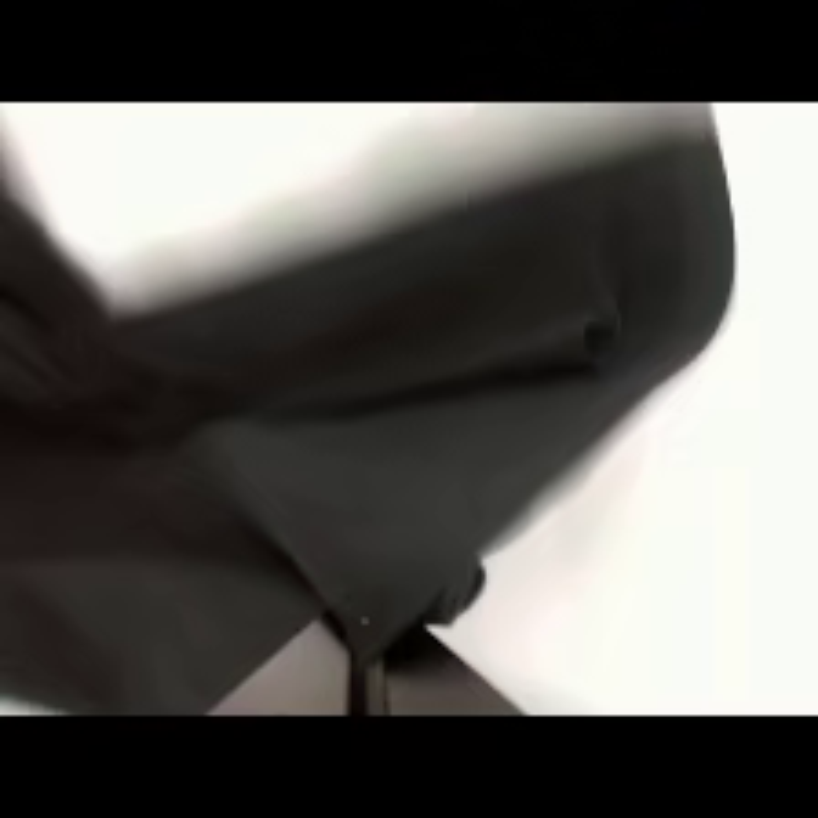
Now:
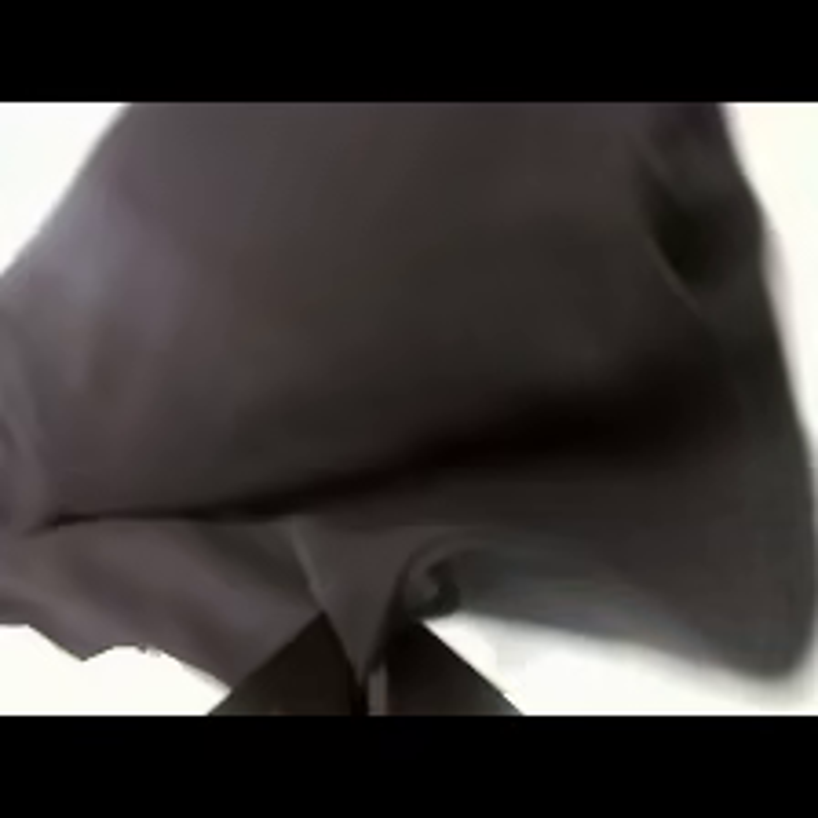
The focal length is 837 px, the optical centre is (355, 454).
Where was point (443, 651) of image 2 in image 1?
on the gripper
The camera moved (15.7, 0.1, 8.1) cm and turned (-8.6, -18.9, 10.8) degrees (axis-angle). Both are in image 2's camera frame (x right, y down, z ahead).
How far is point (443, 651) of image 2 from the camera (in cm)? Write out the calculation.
Match in image 1: it moves with the camera, so can't triangulate
Depth by eye ≈ 15.8 cm
